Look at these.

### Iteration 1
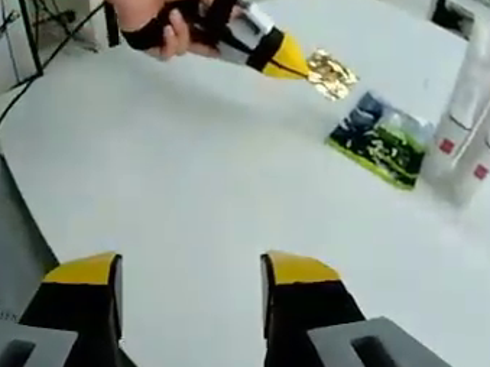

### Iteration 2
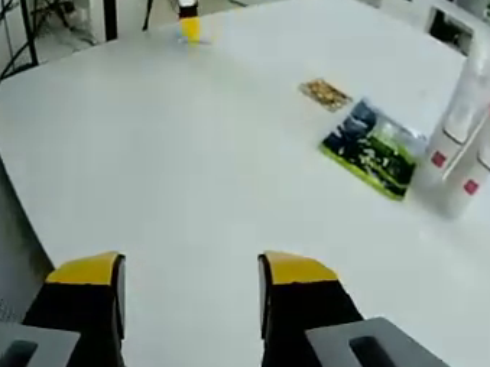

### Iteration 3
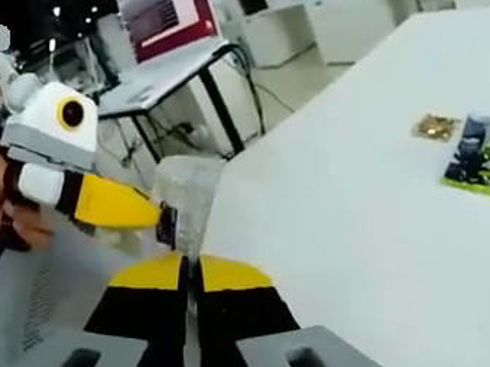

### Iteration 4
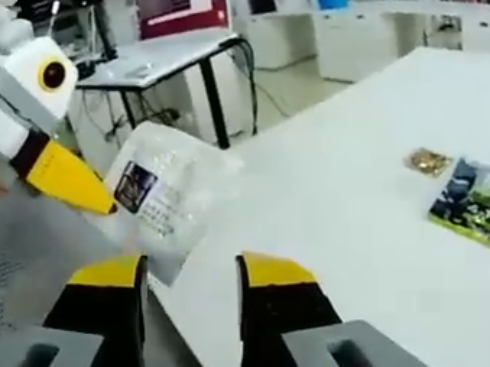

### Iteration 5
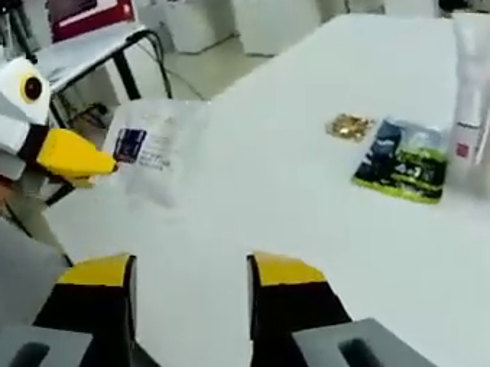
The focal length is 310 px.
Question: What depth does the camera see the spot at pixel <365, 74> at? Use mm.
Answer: Approximately 575 mm.

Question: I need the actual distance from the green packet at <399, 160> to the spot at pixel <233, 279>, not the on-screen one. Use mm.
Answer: Approximately 249 mm.

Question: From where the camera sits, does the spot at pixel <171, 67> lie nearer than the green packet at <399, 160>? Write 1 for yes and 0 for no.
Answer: 0

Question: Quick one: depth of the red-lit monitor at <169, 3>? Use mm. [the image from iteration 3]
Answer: Approximately 591 mm.

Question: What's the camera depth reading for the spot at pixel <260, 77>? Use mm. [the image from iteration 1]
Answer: Approximately 415 mm.

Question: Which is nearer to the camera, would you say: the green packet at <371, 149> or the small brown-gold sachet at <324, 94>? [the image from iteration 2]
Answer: The green packet.

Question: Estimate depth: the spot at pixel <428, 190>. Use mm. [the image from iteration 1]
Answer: Approximately 306 mm.

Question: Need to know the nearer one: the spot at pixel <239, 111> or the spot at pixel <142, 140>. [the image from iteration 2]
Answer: The spot at pixel <142, 140>.

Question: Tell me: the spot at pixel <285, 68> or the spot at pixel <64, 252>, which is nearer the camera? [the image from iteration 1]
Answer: The spot at pixel <64, 252>.

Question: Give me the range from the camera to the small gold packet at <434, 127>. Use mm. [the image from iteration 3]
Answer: Approximately 396 mm.

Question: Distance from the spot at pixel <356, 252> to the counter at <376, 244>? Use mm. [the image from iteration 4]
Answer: Approximately 25 mm.

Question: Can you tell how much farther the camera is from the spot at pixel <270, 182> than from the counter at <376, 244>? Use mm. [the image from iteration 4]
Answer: Approximately 136 mm.

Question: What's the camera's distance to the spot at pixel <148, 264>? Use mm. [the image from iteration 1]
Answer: Approximately 222 mm.

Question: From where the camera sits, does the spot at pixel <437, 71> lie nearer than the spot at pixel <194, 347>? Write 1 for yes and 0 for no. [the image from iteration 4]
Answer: 0

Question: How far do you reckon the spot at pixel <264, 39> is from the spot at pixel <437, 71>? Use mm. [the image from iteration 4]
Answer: Approximately 3127 mm.

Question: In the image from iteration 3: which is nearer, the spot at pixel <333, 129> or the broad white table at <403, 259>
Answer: The broad white table at <403, 259>.

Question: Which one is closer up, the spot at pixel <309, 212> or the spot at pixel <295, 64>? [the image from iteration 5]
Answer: The spot at pixel <309, 212>.

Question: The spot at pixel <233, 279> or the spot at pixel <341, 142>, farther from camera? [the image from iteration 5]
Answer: The spot at pixel <341, 142>.

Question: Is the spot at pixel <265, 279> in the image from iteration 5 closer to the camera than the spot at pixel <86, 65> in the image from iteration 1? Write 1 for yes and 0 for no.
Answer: 1

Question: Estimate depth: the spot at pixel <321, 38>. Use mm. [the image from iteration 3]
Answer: Approximately 2824 mm.

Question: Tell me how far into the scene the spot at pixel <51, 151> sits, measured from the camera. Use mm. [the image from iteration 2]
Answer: Approximately 264 mm.

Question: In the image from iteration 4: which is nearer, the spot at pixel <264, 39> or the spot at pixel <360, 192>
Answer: The spot at pixel <360, 192>.

